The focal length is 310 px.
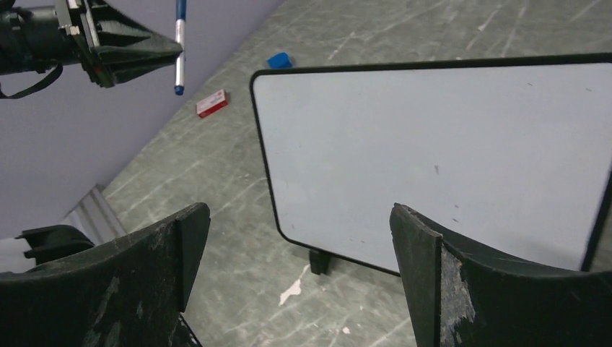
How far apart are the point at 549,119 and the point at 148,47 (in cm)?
36.6

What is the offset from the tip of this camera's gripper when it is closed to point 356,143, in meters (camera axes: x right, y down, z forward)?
(0.047, -0.044, 0.134)

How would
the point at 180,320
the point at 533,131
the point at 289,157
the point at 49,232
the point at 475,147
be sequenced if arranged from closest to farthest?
the point at 180,320, the point at 533,131, the point at 475,147, the point at 289,157, the point at 49,232

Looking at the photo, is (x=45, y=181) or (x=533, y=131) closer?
(x=533, y=131)

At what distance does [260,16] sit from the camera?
0.792 meters

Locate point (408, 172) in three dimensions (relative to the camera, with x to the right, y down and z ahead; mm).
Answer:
(83, 0, 269)

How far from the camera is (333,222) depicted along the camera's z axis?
34.1 cm

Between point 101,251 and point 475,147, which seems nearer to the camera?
point 101,251

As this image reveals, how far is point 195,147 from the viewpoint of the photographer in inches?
24.27

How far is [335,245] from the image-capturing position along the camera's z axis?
356mm

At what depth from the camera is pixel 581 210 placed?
211 millimetres

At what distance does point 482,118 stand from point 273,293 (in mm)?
309

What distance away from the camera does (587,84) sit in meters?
0.182

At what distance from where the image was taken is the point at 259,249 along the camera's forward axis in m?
0.437

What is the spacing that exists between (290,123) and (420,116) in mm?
128

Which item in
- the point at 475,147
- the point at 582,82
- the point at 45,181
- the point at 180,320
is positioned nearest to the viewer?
the point at 180,320

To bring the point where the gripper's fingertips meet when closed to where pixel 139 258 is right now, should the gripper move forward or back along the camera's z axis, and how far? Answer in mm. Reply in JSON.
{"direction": "back", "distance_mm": 59}

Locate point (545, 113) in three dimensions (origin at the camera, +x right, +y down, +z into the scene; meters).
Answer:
(0.150, -0.038, 0.199)

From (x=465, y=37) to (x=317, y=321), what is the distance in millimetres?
471

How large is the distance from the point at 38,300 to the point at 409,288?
0.110 m

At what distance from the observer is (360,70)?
0.254 m

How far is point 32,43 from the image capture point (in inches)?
11.67

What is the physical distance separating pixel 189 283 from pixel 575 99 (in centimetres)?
23.5

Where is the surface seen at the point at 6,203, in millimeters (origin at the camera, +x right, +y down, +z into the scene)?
(-569, 59, 579)

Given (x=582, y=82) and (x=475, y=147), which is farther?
(x=475, y=147)

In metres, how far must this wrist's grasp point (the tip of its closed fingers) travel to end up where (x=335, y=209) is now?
0.186

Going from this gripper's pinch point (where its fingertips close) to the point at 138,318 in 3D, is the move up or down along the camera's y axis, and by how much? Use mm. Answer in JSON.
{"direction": "down", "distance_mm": 23}
